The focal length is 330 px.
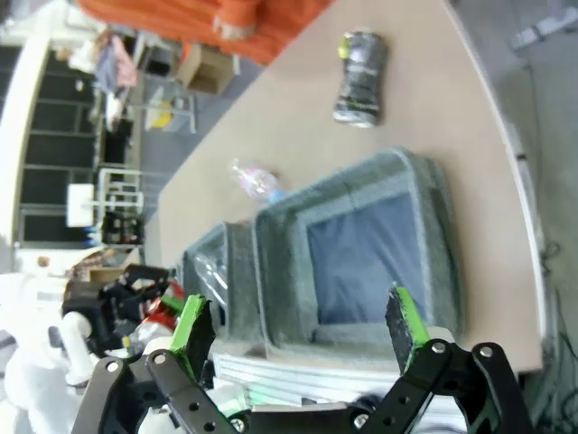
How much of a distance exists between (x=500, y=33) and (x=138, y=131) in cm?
575.8

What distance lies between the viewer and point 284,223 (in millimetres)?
537

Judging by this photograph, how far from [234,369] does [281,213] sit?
0.74 m

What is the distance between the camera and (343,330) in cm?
45.8

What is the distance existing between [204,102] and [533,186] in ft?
10.11

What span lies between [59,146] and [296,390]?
583.4 cm

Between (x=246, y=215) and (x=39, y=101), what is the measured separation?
6088mm

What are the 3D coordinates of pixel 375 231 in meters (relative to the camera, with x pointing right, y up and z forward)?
(0.112, -0.010, 0.422)

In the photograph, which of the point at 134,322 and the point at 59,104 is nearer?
the point at 134,322

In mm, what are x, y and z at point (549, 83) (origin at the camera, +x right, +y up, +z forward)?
(941, 508, 840)

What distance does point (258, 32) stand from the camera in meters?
0.66

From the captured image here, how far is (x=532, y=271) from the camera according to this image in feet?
0.86

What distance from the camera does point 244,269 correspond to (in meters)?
0.56

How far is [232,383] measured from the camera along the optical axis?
102.6 cm

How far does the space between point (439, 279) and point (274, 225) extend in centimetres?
29.3

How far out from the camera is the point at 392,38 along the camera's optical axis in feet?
1.30

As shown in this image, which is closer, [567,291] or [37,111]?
[567,291]

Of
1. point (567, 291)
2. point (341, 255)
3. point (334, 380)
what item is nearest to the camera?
point (341, 255)

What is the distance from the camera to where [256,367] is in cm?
92.0

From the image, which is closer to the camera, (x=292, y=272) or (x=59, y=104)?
(x=292, y=272)

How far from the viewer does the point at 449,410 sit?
0.45 meters

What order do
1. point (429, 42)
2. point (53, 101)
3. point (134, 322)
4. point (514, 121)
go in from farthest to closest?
point (53, 101), point (514, 121), point (134, 322), point (429, 42)

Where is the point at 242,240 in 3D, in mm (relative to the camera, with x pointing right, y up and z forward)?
(-83, -28, 579)
